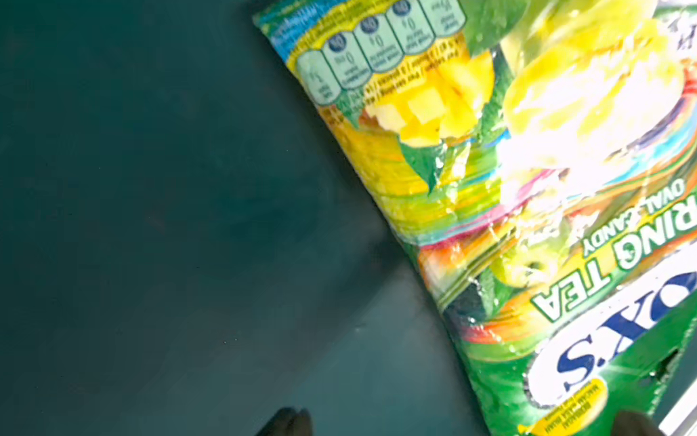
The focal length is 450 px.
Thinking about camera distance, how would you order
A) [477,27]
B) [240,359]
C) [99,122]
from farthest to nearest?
1. [240,359]
2. [99,122]
3. [477,27]

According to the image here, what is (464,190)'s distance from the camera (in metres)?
0.11

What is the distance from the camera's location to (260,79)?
12.8cm

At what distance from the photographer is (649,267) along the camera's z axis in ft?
0.41

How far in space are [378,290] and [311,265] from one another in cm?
2.2

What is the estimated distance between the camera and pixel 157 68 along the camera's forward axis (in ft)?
0.41

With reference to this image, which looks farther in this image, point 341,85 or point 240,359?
point 240,359

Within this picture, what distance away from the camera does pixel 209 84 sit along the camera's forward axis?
127 mm

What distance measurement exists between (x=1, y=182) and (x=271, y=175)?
0.06 m

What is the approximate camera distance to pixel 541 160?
0.362 ft

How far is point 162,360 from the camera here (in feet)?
0.48

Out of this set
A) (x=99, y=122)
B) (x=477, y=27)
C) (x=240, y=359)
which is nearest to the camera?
(x=477, y=27)

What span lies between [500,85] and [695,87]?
2.33 inches

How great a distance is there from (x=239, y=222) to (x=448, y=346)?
0.08 m

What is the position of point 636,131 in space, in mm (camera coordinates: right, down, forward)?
(78, -22, 109)

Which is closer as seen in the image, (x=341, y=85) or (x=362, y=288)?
(x=341, y=85)

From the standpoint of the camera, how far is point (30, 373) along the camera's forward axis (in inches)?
5.70

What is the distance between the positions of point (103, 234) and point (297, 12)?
0.07m

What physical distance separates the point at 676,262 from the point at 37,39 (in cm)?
17.9

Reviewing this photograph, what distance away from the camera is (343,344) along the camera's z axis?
0.499 feet

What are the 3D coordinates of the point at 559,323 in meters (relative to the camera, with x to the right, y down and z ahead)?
(0.063, 0.030, 0.127)

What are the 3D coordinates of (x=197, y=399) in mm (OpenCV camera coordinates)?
(-41, 49, 152)

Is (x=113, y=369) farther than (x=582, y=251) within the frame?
Yes
